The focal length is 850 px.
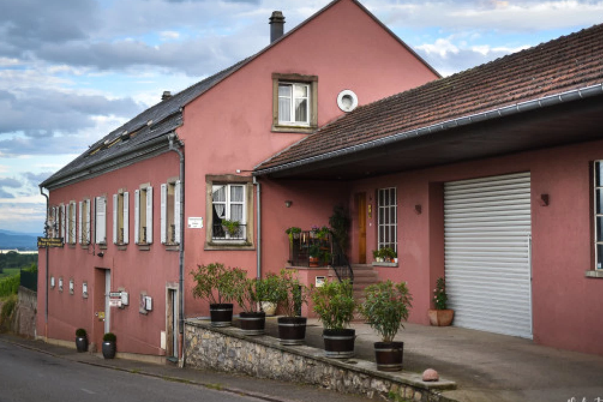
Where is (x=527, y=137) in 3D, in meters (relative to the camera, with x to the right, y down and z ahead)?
(3.70, -1.03, 13.76)

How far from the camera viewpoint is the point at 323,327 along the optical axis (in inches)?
736

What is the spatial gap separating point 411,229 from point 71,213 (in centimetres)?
2049

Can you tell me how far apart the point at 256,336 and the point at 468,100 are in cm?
626

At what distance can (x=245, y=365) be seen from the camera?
56.6ft

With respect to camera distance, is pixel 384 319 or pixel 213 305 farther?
pixel 213 305

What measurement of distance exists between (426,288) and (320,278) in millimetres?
2951

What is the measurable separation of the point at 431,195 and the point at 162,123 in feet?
34.0

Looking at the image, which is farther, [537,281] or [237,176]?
[237,176]

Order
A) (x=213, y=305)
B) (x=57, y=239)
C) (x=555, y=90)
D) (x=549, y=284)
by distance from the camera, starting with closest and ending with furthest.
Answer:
(x=555, y=90) → (x=549, y=284) → (x=213, y=305) → (x=57, y=239)

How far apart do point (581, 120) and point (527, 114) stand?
2.51 ft

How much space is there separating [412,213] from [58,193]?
2459 centimetres

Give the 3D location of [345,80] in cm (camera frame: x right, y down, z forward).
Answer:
(124, -336, 2365)

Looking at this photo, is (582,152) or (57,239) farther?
(57,239)

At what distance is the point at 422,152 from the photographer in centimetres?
1595

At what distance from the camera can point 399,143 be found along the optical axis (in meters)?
15.6

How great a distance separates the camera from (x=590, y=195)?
13.7 meters

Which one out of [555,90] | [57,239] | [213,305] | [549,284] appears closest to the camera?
[555,90]

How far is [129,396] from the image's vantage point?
14.4m

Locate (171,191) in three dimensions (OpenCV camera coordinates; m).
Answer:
(-3.49, -0.25, 22.96)

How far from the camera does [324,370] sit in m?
13.7

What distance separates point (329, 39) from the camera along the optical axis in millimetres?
23580

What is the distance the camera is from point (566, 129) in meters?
12.7
